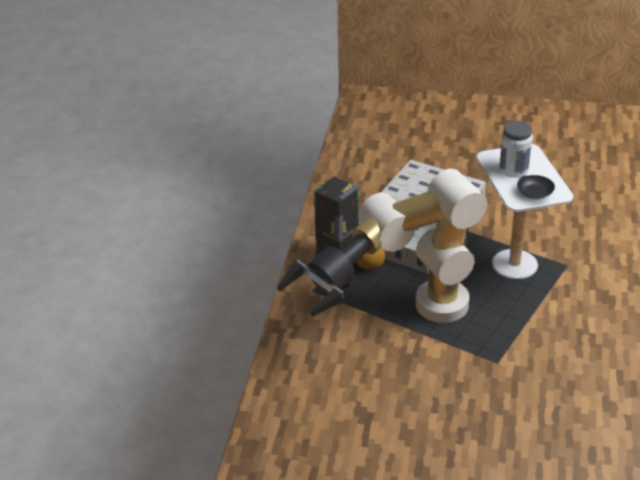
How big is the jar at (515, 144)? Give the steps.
Real span ≈ 11.8 cm
Endpoints: (512, 177), (518, 121)
Span in pixels = √((518 - 512)² + (177 - 121)²) = 56 px
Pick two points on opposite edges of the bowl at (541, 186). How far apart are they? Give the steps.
Real span ≈ 7.8 cm
Endpoints: (517, 186), (555, 186)
Span in pixels = 555 - 517 = 38 px
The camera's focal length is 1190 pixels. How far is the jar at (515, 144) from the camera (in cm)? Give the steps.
Depth = focal length · real span / span in pixels = 1190 · 11.8 / 56 = 250.8 cm
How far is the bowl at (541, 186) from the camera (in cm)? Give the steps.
Depth = focal length · real span / span in pixels = 1190 · 7.8 / 38 = 244.3 cm
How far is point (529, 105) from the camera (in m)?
3.20
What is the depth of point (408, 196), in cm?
279.7
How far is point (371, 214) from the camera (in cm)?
244.4
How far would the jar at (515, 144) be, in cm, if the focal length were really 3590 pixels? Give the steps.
Depth = focal length · real span / span in pixels = 3590 · 11.8 / 56 = 756.5 cm
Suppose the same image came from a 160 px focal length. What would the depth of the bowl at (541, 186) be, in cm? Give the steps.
Depth = focal length · real span / span in pixels = 160 · 7.8 / 38 = 32.8 cm
